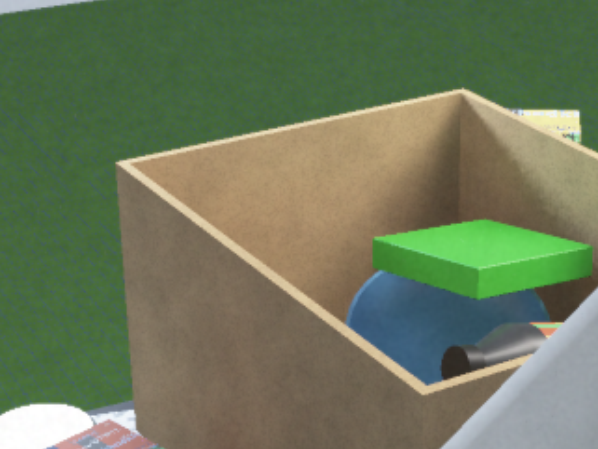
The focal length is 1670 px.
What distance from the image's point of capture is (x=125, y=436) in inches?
42.91

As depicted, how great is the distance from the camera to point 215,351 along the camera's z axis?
111.4 cm

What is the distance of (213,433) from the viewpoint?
1149 millimetres

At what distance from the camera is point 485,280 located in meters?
1.12

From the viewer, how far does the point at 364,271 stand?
52.62 inches

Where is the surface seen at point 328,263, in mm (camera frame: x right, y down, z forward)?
(23, 31, 1316)

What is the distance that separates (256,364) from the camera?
106.0 cm

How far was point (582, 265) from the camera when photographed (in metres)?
1.17

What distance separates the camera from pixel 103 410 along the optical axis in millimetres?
1316

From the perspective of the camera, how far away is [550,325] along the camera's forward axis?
3.584ft
